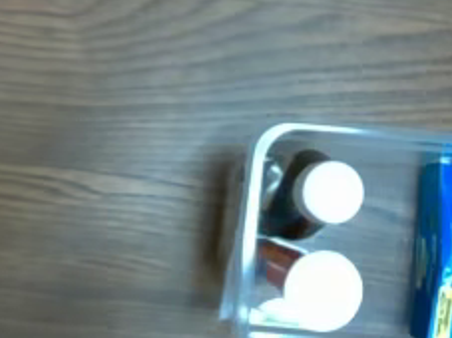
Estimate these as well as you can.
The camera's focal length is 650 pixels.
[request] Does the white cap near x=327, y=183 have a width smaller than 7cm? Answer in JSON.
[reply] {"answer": true}
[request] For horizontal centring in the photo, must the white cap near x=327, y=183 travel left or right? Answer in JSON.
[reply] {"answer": "left"}
